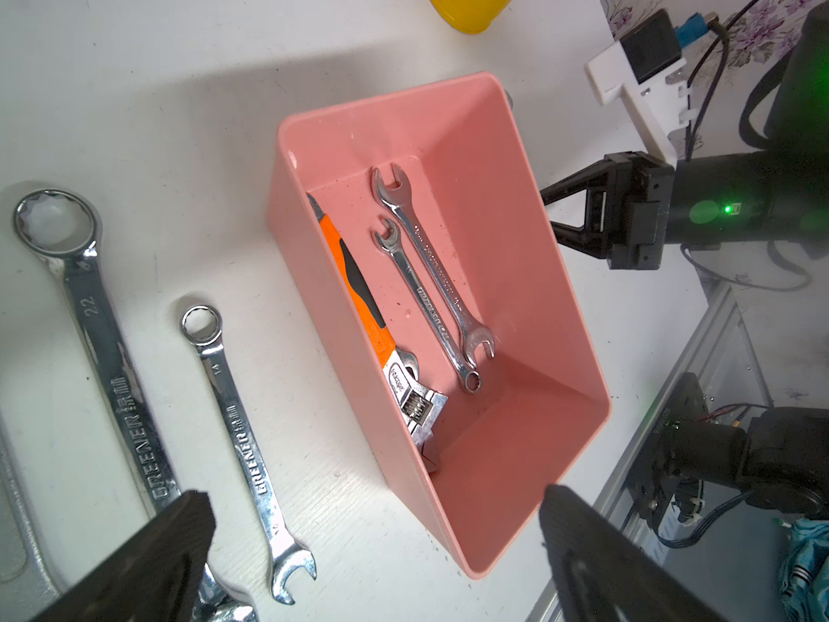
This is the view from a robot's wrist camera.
Input: How far must I push the gripper forward so the fingertips line up with the smaller wrench at 390,242 in centimeters? Number only.
Output: 19.5
Input: How should the TCP move, along its own three axes, to reach the large chrome wrench at 72,264 in centimeters?
Output: left by 15.4, up by 2.7, forward by 10.2
Input: Still short of the storage box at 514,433 after the jaws advance 7 centimeters straight ahead?
Output: yes
Input: do i go right to grab the storage box?
Output: yes
